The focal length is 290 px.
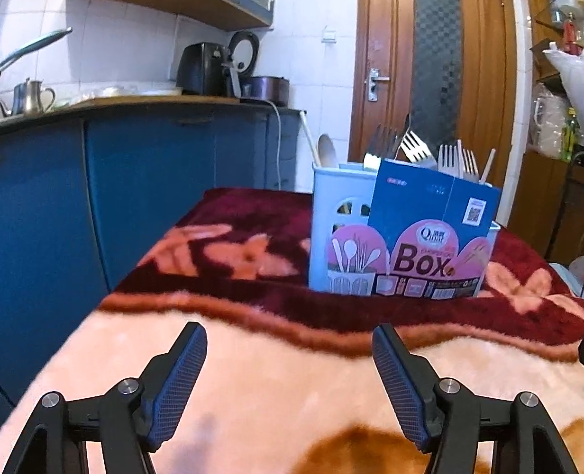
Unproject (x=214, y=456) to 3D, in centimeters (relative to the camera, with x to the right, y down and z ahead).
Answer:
(-3.9, 10.9, 11.2)

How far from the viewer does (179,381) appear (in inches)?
3.25

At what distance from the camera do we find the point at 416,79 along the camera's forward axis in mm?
1220

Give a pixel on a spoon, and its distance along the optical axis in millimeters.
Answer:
[326,149], 268 millimeters

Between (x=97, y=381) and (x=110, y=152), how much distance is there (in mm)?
557

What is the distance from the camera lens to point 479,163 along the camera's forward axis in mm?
1247

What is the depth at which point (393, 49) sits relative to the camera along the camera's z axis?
1.194m

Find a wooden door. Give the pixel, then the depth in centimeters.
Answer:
[436,68], 116.0 centimeters

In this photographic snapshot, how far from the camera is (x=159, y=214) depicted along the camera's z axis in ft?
2.409

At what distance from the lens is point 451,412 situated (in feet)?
0.196

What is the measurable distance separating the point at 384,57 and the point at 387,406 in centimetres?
154.0

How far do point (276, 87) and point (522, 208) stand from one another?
1.302 metres

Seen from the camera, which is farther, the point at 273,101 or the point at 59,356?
the point at 273,101

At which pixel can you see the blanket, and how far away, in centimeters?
(280, 381), 16.4 centimeters

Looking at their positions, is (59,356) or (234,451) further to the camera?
(59,356)

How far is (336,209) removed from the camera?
237 mm

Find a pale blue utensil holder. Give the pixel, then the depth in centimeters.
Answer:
(346, 229), 23.6 centimeters

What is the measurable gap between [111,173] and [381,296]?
1.983 feet

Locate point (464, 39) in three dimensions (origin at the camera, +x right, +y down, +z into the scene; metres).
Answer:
(0.864, -1.015, 1.034)

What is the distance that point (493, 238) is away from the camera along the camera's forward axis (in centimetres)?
23.8

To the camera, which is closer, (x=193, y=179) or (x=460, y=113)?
(x=193, y=179)
